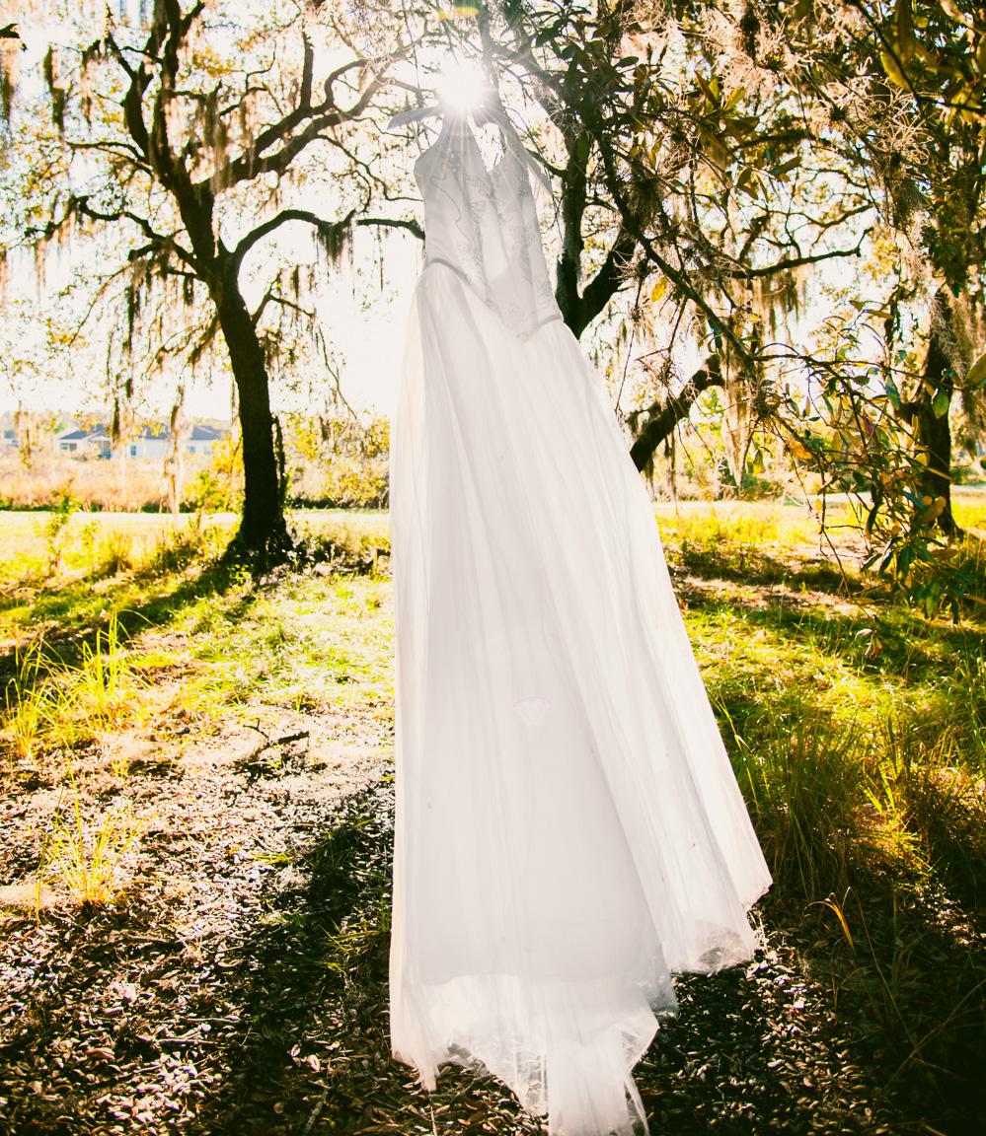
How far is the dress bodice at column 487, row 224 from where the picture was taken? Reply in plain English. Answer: Close to 1.90m.
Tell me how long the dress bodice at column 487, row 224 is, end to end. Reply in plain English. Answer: Somewhere around 0.53m.
